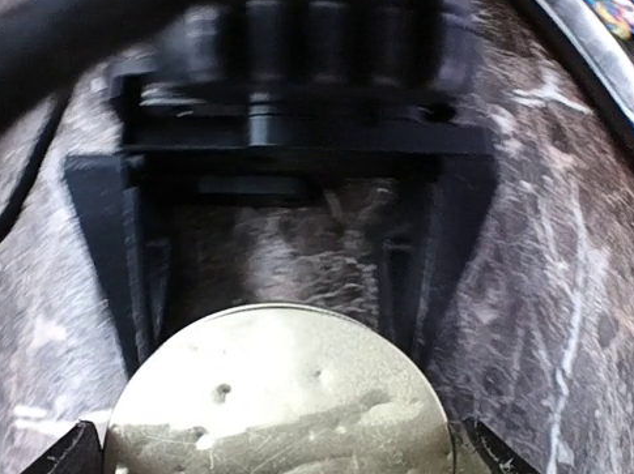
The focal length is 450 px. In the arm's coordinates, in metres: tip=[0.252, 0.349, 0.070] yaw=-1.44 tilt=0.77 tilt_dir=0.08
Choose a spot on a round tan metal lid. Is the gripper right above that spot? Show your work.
Round tan metal lid: pixel (277, 419)
Spot straight below the gripper: (276, 451)
Gap right in the picture: about 0.000 m
Gap up in the picture: about 0.008 m
Picture right, in the arm's axes = (cos(yaw), sin(yaw)) = (cos(-1.44), sin(-1.44)) = (0.130, -0.991)
Picture up, in the arm's axes = (-sin(yaw), cos(yaw)) = (0.991, 0.130)
Move = gap right * picture right + gap up * picture up = 0.000 * (0.130, -0.991) + 0.008 * (0.991, 0.130) = (0.008, 0.001) m
Goal = tip + move = (0.252, 0.349) + (0.008, 0.001) = (0.260, 0.350) m
Length of the move = sqrt(0.008^2 + 0.001^2) = 0.008 m
Lined up (within 0.02 m)? 0.008 < 0.02, so yes
